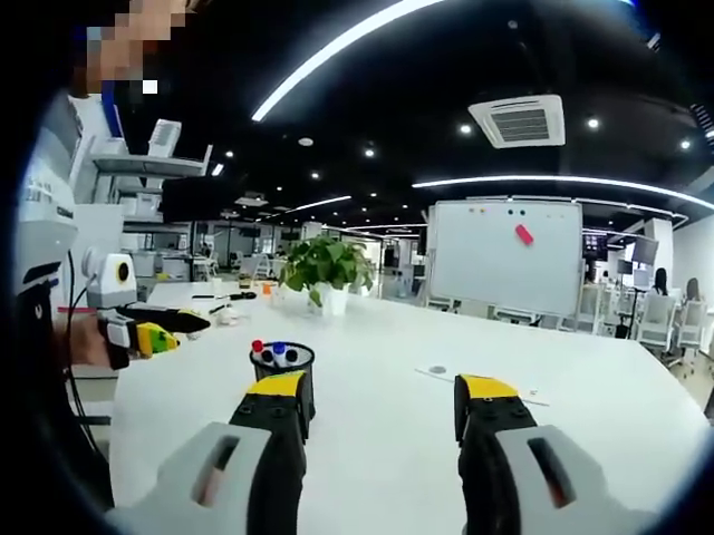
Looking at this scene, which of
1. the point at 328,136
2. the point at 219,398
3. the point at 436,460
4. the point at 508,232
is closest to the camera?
the point at 436,460

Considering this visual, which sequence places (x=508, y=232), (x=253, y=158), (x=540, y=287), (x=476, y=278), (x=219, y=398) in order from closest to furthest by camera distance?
(x=219, y=398) → (x=540, y=287) → (x=508, y=232) → (x=476, y=278) → (x=253, y=158)

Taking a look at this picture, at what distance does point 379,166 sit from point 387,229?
1.68 m

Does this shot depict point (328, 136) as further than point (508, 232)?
Yes

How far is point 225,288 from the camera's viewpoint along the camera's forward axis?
1277mm

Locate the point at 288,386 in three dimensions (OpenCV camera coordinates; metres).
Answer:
(-0.036, 0.047, 0.086)

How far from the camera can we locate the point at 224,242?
4.74 meters

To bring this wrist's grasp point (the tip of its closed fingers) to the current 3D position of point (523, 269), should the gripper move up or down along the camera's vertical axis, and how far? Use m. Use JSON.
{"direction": "up", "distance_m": 0.078}

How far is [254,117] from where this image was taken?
6.899 ft

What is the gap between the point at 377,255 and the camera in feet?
17.30

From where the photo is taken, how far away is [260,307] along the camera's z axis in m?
0.92

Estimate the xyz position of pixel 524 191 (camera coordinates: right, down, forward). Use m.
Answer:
(3.023, -1.648, 3.804)

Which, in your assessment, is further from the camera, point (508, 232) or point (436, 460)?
point (508, 232)

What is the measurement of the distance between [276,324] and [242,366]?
30.9cm

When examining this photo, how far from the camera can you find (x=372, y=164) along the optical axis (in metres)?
3.82

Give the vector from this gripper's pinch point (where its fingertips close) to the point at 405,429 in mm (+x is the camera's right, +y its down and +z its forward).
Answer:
(33, 160, 144)

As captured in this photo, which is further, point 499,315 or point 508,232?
point 499,315

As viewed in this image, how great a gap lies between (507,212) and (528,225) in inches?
5.66

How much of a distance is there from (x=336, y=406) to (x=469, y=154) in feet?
12.19

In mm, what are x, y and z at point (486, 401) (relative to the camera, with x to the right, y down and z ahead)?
(46, 52, 78)

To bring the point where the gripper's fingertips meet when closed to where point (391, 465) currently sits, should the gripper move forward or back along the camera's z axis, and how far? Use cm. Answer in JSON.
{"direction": "forward", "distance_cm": 7.5}

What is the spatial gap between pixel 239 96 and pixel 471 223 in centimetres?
288.5

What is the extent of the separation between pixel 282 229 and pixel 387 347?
5.14m

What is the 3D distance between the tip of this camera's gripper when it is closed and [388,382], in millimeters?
324

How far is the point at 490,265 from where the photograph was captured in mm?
1201

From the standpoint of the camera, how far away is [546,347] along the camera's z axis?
1.868 feet

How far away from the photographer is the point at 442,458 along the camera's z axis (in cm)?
20.9
